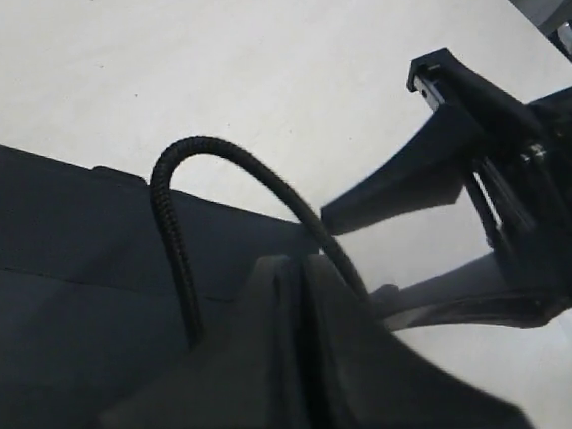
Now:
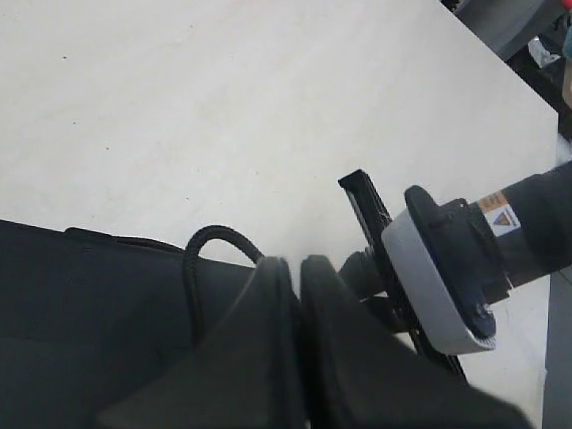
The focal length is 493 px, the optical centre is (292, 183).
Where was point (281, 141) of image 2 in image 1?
[315, 99]
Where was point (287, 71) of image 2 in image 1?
[320, 29]
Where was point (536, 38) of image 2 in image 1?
[566, 24]
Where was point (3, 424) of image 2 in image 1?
[26, 364]
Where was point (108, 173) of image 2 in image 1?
[136, 120]
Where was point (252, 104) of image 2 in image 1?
[285, 61]
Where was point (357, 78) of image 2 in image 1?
[393, 41]
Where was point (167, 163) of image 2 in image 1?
[197, 114]
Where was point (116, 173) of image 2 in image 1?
[144, 120]
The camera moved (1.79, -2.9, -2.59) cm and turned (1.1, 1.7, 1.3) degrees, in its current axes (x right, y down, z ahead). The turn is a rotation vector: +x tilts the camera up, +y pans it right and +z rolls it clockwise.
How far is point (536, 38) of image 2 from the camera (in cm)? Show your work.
Same point in image 1: (566, 24)
Lens distortion: small
With the camera's turn undone = (566, 24) rotated by (-1.1, -1.7, -1.3) degrees = (542, 31)
Disparity in y = 31 − 38 = -7 px, too small to triangulate
Depth ≈ 257.8 cm
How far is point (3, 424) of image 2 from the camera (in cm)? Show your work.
Same point in image 1: (26, 364)
Lens distortion: small
With the camera's turn undone = (26, 364) rotated by (-1.1, -1.7, -1.3) degrees = (9, 384)
Disparity in y = 384 − 424 = -40 px
Pixels from centre = 384 − 183 = 201 px
Depth = (focal length × move down − pixels from centre × move ahead) / disparity = (493 × (-2.9) − 201 × (-2.59)) / (-40) = (-1429.7 − (-520.59)) / (-40) = -909.11 / (-40) = 22.7 cm
